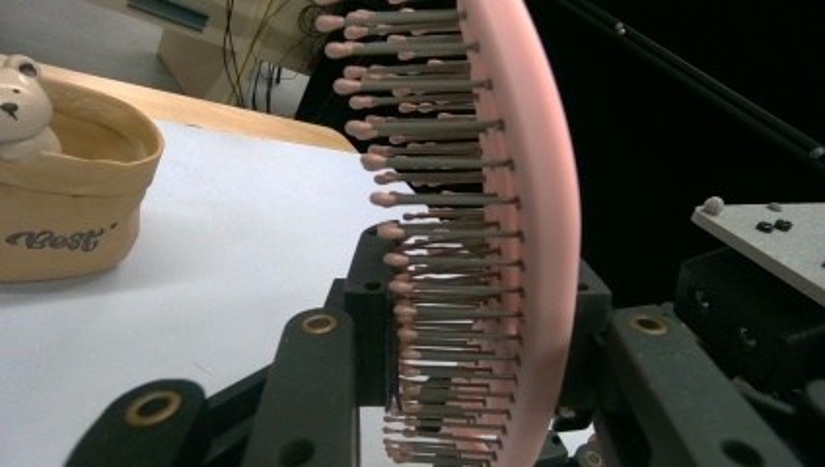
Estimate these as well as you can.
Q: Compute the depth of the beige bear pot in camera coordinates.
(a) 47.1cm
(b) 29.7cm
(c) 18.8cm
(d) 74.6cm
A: (c)
